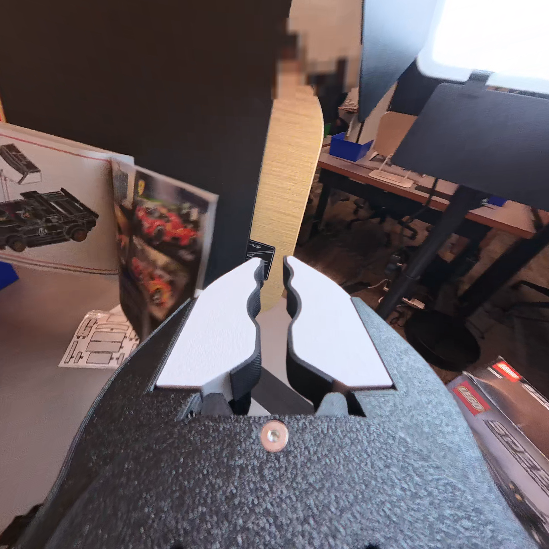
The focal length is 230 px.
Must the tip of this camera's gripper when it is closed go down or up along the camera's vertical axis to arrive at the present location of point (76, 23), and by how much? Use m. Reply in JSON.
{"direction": "up", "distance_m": 0.204}

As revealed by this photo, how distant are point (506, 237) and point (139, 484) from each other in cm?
348.5

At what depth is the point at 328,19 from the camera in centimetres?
34.8

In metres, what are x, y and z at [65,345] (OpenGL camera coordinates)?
(-0.328, -0.111, -0.361)

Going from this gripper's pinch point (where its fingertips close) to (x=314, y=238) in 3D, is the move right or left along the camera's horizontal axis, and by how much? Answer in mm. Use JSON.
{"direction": "right", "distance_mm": 354}

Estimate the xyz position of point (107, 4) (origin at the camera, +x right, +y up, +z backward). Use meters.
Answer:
(-0.134, 0.217, -0.185)

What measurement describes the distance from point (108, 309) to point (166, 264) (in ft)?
0.98

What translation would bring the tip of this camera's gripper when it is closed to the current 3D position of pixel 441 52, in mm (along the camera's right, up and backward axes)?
(137, 173, -44)

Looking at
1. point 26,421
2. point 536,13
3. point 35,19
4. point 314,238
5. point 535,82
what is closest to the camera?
point 536,13

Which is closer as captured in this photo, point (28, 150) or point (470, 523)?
point (470, 523)

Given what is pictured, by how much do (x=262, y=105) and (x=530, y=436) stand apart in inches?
14.98

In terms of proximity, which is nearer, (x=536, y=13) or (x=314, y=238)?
(x=536, y=13)

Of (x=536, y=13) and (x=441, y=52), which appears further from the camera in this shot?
(x=441, y=52)

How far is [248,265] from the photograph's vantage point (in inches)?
4.62

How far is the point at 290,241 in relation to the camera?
228 mm

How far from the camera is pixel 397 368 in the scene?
68mm

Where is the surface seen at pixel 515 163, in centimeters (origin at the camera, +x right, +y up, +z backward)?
(20.9, 9.6, -20.0)

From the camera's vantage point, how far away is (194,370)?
67mm

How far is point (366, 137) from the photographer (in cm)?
149.5

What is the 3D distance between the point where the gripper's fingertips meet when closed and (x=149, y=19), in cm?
22.1

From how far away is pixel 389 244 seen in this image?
2094 mm

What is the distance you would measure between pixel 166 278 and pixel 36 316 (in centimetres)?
35.4

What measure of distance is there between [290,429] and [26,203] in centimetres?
29.3

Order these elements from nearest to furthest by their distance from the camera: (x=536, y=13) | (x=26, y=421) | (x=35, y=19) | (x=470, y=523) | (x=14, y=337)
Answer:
1. (x=470, y=523)
2. (x=536, y=13)
3. (x=35, y=19)
4. (x=26, y=421)
5. (x=14, y=337)

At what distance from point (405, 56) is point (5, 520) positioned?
549 mm

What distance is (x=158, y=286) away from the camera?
22.5cm

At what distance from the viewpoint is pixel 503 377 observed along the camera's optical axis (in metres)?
0.25
